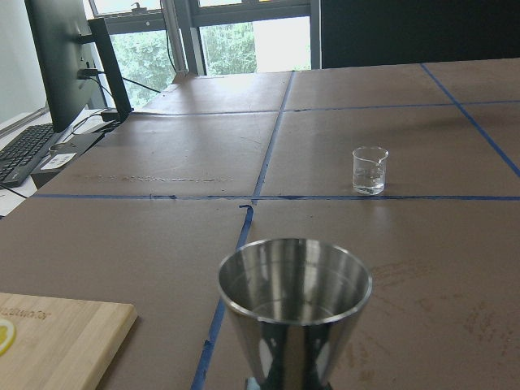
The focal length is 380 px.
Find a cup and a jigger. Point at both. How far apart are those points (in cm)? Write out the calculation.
Cup: at (370, 176), depth ≈ 55.6 cm
Jigger: at (289, 337), depth ≈ 16.8 cm
Gap across the image ≈ 17.6 cm
Depth gap = 55.6 - 16.8 = 38.8 cm
Straight-line distance = √(gap across the image² + depth gap²) = √(17.6² + 38.8²) = 42.6 cm
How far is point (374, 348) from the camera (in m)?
0.34
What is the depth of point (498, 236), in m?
0.46
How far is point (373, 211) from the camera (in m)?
0.53
